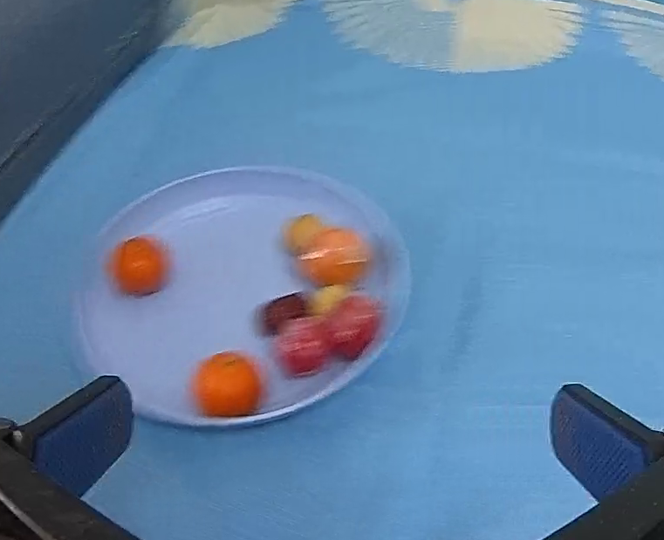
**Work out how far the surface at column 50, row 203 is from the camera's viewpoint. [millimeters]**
It's roughly 454 millimeters from the lens.

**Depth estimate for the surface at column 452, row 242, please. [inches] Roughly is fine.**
About 17 inches from the camera.

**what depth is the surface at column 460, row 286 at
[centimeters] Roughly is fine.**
Estimated at 40 centimeters.

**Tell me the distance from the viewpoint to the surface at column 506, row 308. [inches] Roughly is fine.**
Its depth is about 15 inches.

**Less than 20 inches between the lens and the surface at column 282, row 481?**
Yes

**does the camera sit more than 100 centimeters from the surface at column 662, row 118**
No

